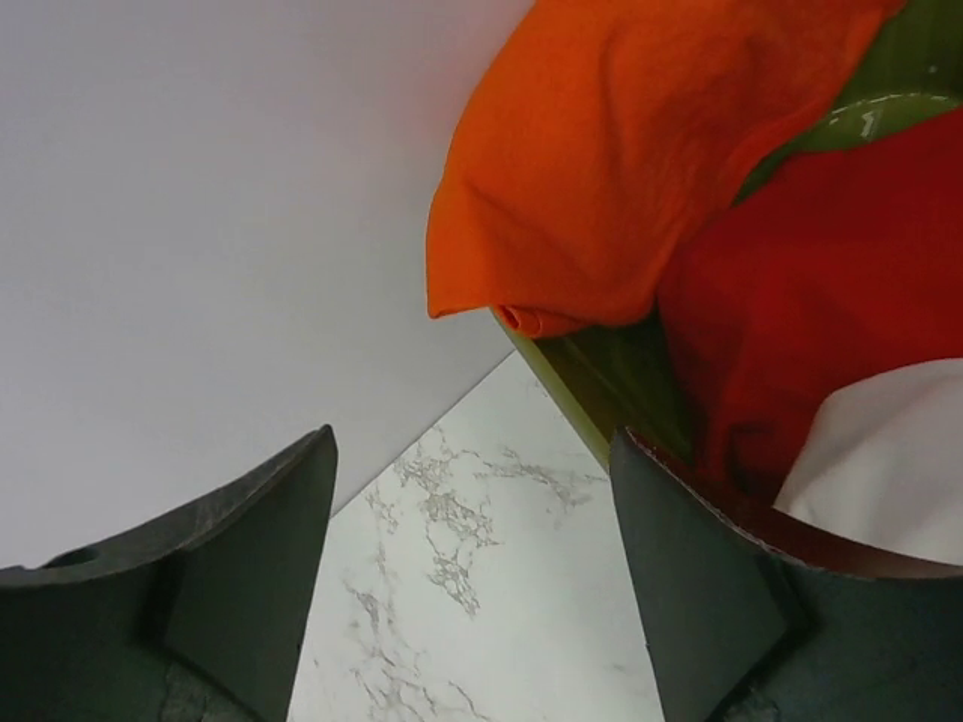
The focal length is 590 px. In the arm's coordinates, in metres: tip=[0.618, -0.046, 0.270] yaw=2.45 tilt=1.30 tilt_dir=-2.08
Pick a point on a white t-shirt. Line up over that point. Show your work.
White t-shirt: at (888, 452)
Going straight down, the gripper lands at: (707, 530)
Offset right in the picture: about 0.090 m
Offset up in the picture: about 0.001 m
Picture right, in the arm's axes = (cos(yaw), sin(yaw)) = (cos(2.45), sin(2.45)) = (-0.770, 0.638)
Picture up, in the arm's axes = (-sin(yaw), cos(yaw)) = (-0.638, -0.770)
Move = offset right * picture right + offset up * picture up = 0.090 * (-0.770, 0.638) + 0.001 * (-0.638, -0.770) = (-0.070, 0.057) m
Target = tip + move = (0.618, -0.046) + (-0.070, 0.057) = (0.548, 0.011) m
Distance to move = sqrt((-0.070)^2 + 0.057^2) = 0.090 m
Lined up before the move (within 0.02 m)? 0.090 >= 0.02, so no
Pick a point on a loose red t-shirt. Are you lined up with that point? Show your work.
Loose red t-shirt: at (814, 301)
Going straight down, the gripper lands at: (707, 530)
Offset right in the picture: about 0.081 m
Offset up in the picture: about 0.076 m
Picture right, in the arm's axes = (cos(yaw), sin(yaw)) = (cos(2.45), sin(2.45)) = (-0.770, 0.638)
Picture up, in the arm's axes = (-sin(yaw), cos(yaw)) = (-0.638, -0.770)
Move = offset right * picture right + offset up * picture up = 0.081 * (-0.770, 0.638) + 0.076 * (-0.638, -0.770) = (-0.111, -0.007) m
Target = tip + move = (0.618, -0.046) + (-0.111, -0.007) = (0.507, -0.053) m
Distance to move = sqrt((-0.111)^2 + (-0.007)^2) = 0.111 m
Lined up (within 0.02 m)? 0.111 >= 0.02, so no
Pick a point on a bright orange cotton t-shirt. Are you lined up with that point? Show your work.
Bright orange cotton t-shirt: at (646, 151)
Going straight down, the gripper lands at: (707, 530)
Offset right in the picture: about 0.032 m (as if seen from straight overhead; perspective puts the point's pixel left of the landing spot)
Offset up in the picture: about 0.146 m
Picture right, in the arm's axes = (cos(yaw), sin(yaw)) = (cos(2.45), sin(2.45)) = (-0.770, 0.638)
Picture up, in the arm's axes = (-sin(yaw), cos(yaw)) = (-0.638, -0.770)
Move = offset right * picture right + offset up * picture up = 0.032 * (-0.770, 0.638) + 0.146 * (-0.638, -0.770) = (-0.118, -0.092) m
Target = tip + move = (0.618, -0.046) + (-0.118, -0.092) = (0.500, -0.138) m
Distance to move = sqrt((-0.118)^2 + (-0.092)^2) = 0.150 m
Lined up (within 0.02 m)? 0.150 >= 0.02, so no
